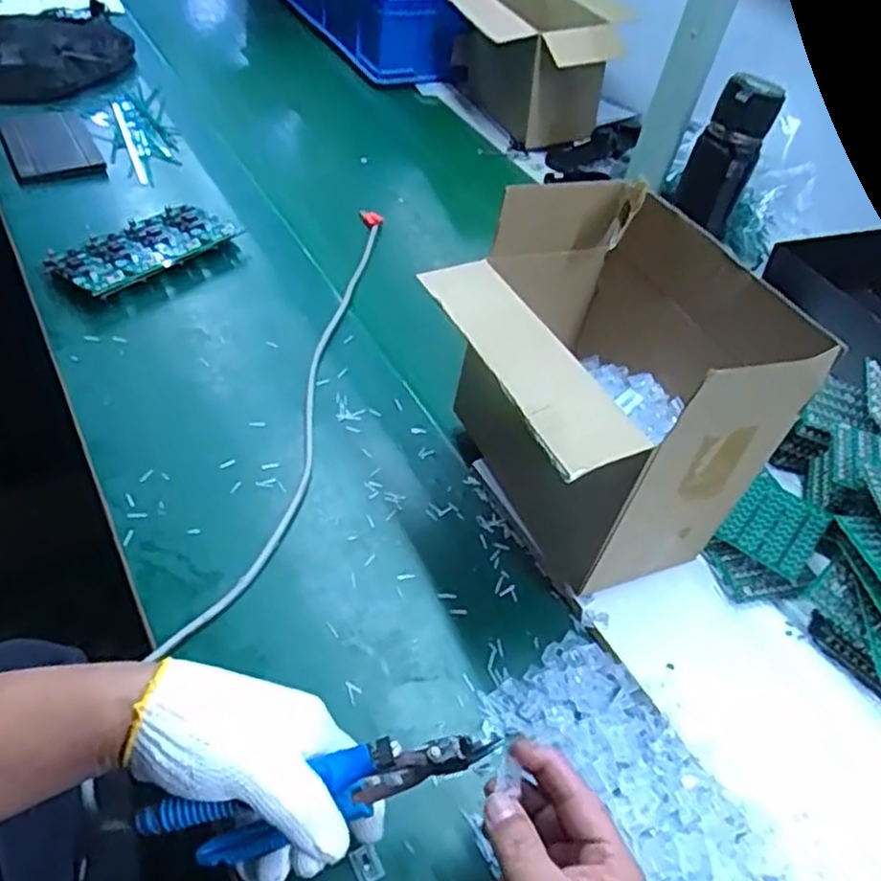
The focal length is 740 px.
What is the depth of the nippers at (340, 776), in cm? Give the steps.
Endpoints: (142, 834), (501, 736)
Real size ≈ 20.5 cm
Size in pixels = √((501 − 142)² + (834 − 736)²) = 372 px
Depth = focal length × real size / size in pixels = 740 × 20.5 / 372 = 40.8 cm
